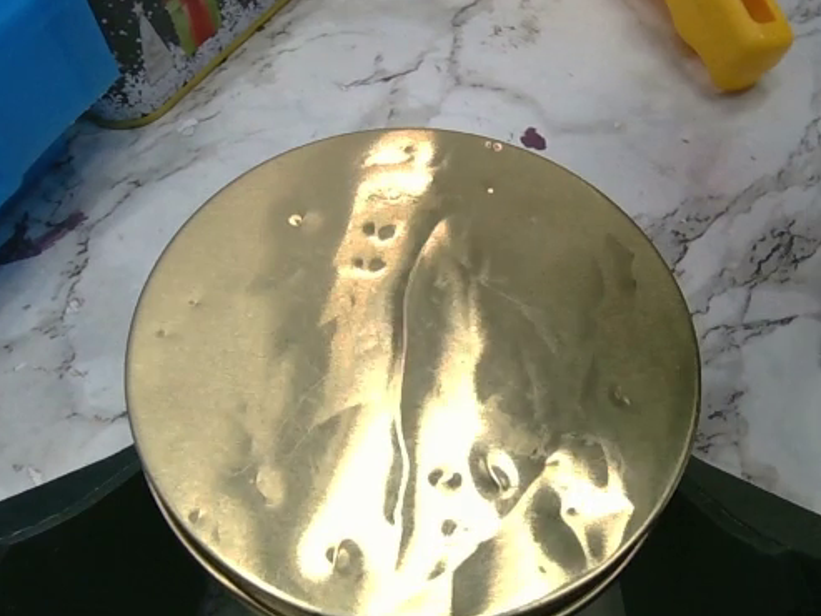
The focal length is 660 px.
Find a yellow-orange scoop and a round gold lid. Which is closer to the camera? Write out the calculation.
Yellow-orange scoop: at (728, 17), depth ≈ 20.3 cm
Round gold lid: at (413, 353), depth ≈ 9.2 cm
Depths: 9.2 < 20.3
Answer: round gold lid
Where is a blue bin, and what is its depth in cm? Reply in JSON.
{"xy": [7, 57], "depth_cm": 14.1}
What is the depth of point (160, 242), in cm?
17.8
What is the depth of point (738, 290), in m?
0.181
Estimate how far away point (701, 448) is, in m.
0.158
